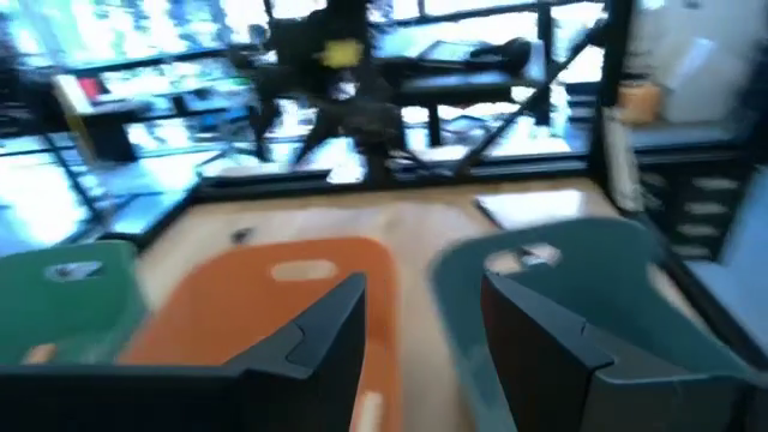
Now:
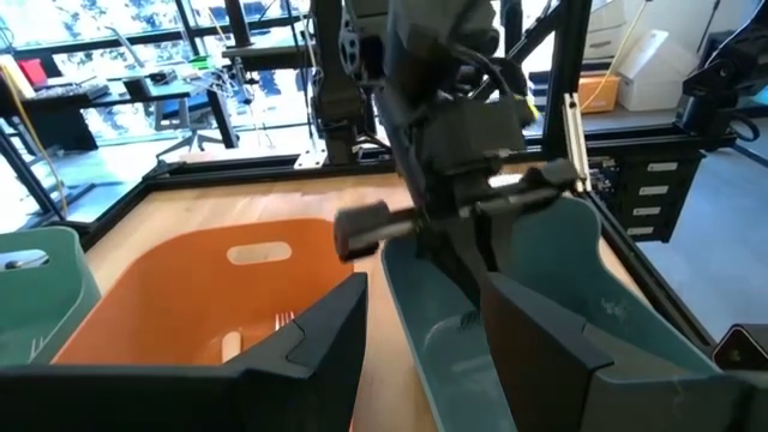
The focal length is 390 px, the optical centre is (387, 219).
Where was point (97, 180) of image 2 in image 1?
[139, 190]
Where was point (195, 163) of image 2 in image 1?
[236, 177]
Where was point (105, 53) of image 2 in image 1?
[150, 70]
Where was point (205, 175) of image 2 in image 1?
[245, 189]
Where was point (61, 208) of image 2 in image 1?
[107, 216]
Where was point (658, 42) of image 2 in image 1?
[702, 52]
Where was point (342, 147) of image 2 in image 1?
[379, 162]
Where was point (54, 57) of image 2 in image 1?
[101, 74]
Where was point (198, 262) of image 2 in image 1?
[243, 278]
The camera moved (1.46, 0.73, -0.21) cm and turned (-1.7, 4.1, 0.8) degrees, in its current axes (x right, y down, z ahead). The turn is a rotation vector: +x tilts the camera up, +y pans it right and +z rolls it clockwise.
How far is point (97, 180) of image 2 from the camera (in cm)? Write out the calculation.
Same point in image 1: (139, 190)
Lens distortion: small
Without the rotation = (139, 190) rotated by (1.7, -4.1, -0.8) degrees = (97, 180)
Disparity in x = 97 - 97 = 0 px, too small to triangulate
Estimated depth ≈ 280.0 cm
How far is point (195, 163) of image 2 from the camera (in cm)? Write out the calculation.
Same point in image 1: (236, 177)
Lens distortion: small
Without the rotation = (236, 177) rotated by (1.7, -4.1, -0.8) degrees = (202, 166)
Disparity in x = 202 - 195 = 7 px, too small to triangulate
Estimated depth ≈ 75.0 cm
